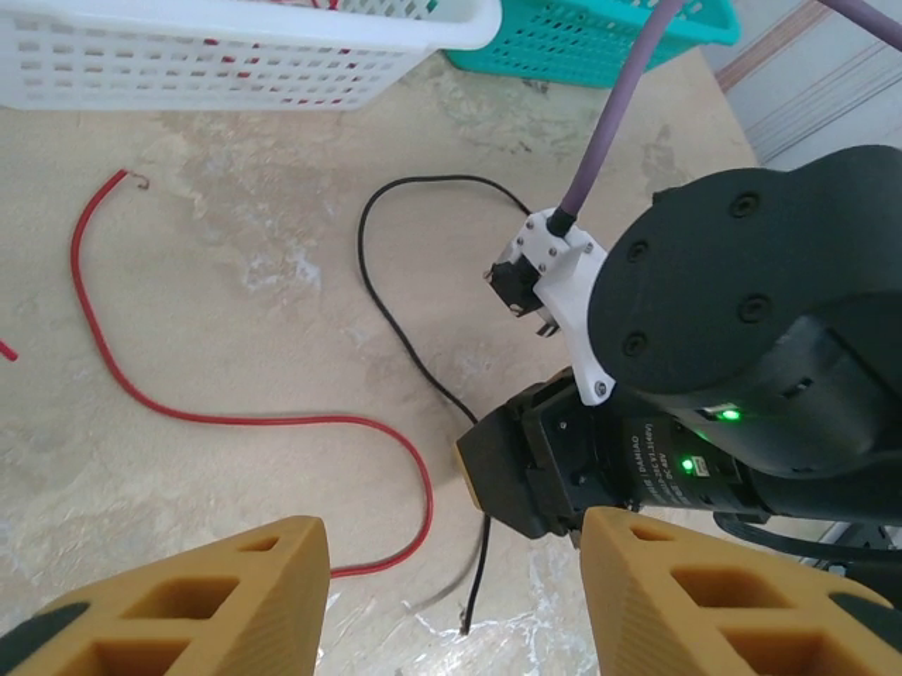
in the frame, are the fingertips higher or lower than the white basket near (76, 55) Lower.
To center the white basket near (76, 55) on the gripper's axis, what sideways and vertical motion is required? Left 14.4 cm, up 7.7 cm.
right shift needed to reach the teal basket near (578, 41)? Yes.
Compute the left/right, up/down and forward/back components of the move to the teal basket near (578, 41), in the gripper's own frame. Right 9.3 cm, up 8.9 cm, forward 38.0 cm.
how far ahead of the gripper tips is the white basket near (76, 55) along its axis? Around 16.5 cm.
